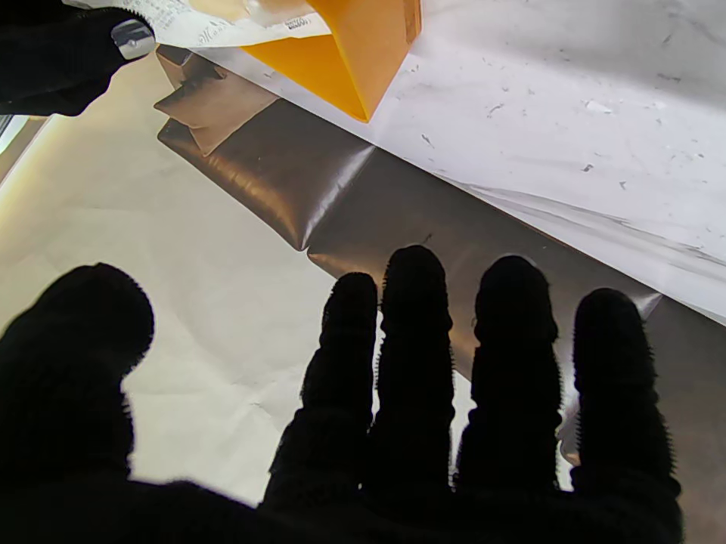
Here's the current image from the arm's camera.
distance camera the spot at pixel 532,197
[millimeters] The spot at pixel 532,197 sits 372 millimeters from the camera.
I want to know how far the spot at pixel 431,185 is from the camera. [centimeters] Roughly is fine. In camera coordinates, the spot at pixel 431,185 has a depth of 53 centimeters.
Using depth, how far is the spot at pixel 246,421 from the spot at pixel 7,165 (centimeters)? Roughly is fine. The spot at pixel 7,165 lies at a distance from the spot at pixel 246,421 of about 79 centimeters.
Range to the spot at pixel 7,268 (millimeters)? The camera is separated from the spot at pixel 7,268 by 797 millimeters.
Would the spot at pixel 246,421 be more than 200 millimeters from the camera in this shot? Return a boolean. true
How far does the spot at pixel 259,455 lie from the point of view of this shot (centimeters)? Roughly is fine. The distance from the camera to the spot at pixel 259,455 is 52 centimeters.
